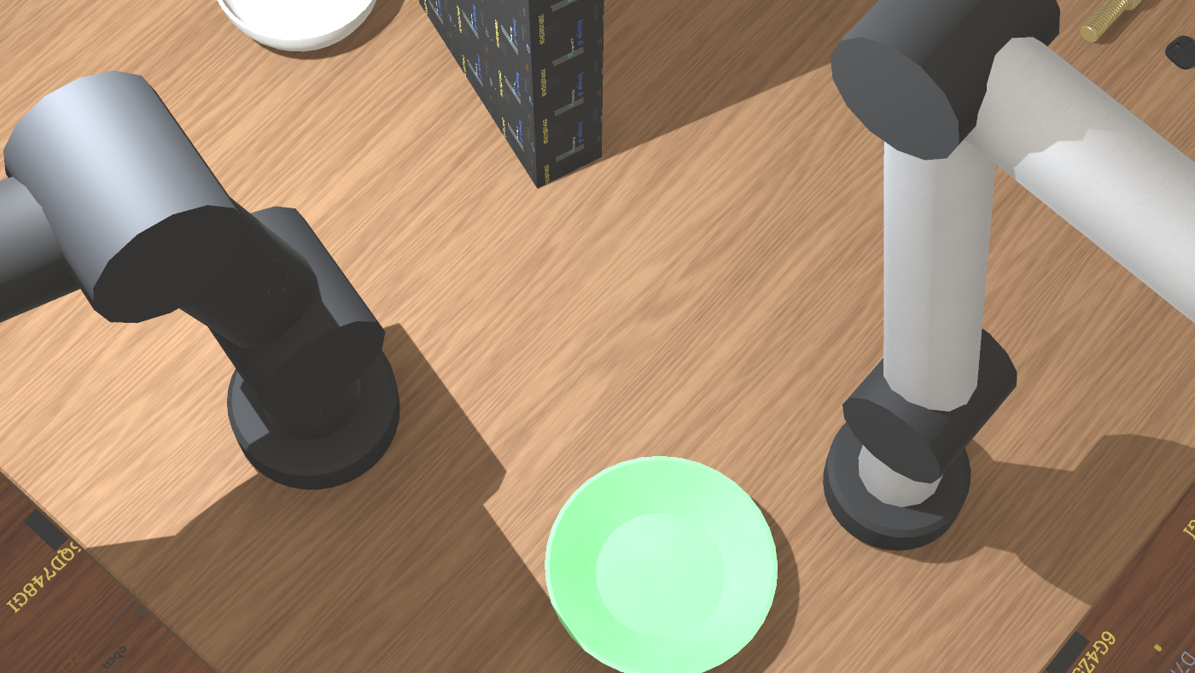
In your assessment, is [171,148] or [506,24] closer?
[171,148]

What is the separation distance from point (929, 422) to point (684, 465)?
0.220 meters

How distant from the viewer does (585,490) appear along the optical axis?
1.290m

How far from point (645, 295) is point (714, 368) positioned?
75mm

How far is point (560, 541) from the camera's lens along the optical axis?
127.7 centimetres

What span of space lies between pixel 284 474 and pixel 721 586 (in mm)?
304

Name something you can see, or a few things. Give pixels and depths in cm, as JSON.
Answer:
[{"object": "bolt", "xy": [1105, 18], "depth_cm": 145.8}]

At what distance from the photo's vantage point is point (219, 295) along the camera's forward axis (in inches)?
41.44

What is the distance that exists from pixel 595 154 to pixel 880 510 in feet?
1.136

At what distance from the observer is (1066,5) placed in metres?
1.487

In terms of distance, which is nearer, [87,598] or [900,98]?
[900,98]

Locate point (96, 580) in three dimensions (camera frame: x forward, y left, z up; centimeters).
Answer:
(203.1, 53.3, -25.9)

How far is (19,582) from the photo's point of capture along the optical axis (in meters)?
2.030

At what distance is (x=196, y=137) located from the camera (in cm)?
143.2

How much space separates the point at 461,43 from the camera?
4.655 ft

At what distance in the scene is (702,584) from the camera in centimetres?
128.2

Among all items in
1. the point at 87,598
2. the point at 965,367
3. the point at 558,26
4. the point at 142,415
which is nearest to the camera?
the point at 965,367

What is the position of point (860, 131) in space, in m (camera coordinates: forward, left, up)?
(1.437, -0.198, 0.155)
